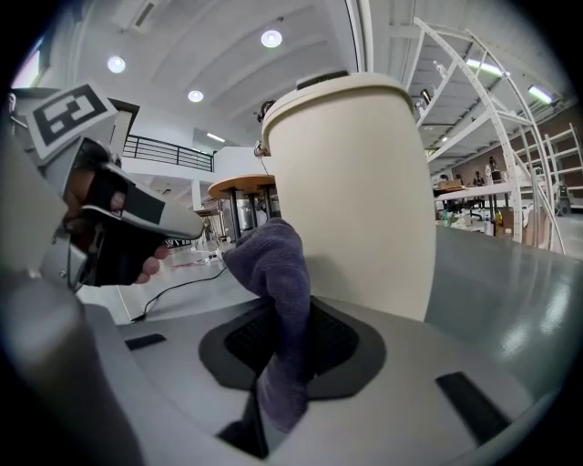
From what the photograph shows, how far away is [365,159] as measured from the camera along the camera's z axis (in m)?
0.107

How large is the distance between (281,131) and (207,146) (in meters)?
7.584

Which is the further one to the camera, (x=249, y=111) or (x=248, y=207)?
(x=249, y=111)

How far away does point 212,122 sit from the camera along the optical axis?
15.818ft

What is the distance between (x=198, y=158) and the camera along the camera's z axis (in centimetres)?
457.2

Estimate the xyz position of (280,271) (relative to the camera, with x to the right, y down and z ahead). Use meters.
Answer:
(-0.008, 0.027, 0.085)

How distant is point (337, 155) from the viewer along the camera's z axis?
116mm

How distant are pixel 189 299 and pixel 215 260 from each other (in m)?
0.728

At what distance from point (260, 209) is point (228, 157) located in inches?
155.09

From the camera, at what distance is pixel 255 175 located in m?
1.210

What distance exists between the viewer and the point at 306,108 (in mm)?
118

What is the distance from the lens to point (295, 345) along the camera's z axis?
80mm

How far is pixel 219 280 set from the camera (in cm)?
62.7

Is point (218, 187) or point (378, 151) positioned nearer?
point (378, 151)

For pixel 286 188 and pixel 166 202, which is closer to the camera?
pixel 166 202

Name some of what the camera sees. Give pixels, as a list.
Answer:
- dark purple-grey cloth (273, 273)

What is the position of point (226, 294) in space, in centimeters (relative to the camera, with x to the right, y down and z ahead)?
(-26.2, 25.7, 48.0)

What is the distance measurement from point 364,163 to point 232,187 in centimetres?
152.3
